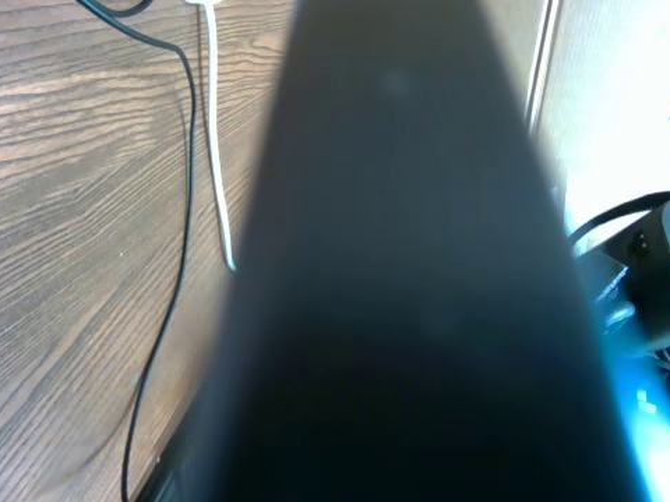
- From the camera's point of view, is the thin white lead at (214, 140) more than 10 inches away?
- Yes
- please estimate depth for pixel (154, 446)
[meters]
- Around 0.447 meters
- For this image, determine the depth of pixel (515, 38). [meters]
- Around 0.794 meters
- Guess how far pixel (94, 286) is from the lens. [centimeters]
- Around 34.5 centimeters
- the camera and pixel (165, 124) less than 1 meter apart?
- Yes
